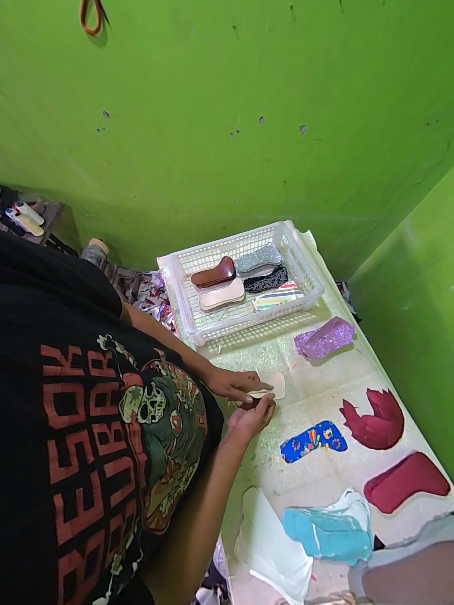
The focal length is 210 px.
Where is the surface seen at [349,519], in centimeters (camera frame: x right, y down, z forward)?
(29.1, 51.7, 49.2)

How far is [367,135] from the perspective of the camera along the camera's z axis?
71.6 cm

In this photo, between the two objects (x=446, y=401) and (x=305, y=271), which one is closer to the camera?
(x=305, y=271)

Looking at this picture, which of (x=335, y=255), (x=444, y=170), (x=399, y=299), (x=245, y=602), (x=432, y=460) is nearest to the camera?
(x=245, y=602)

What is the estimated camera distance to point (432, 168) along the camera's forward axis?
0.773 m

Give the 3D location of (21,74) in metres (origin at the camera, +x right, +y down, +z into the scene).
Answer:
(-0.670, -0.743, 0.673)

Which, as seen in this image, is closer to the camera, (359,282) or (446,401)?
(446,401)

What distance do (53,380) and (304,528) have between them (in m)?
0.660

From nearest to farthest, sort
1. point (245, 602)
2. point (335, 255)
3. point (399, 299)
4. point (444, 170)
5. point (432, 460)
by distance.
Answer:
point (245, 602) < point (432, 460) < point (444, 170) < point (399, 299) < point (335, 255)

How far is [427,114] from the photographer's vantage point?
0.647m

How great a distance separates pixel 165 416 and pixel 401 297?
3.964 feet

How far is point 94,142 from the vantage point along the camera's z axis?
2.749 feet

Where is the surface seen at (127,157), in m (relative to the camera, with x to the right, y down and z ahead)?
(-0.422, -0.615, 0.876)

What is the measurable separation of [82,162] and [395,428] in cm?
151.0

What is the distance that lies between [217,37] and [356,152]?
1.887 ft

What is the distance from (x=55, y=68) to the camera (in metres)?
0.659

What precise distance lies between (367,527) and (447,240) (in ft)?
3.202

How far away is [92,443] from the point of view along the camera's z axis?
0.625 feet

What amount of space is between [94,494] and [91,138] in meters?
1.133

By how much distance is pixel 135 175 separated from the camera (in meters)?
0.950

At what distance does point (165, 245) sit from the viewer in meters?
1.395

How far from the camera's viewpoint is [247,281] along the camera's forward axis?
2.612 ft

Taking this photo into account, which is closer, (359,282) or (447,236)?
(447,236)
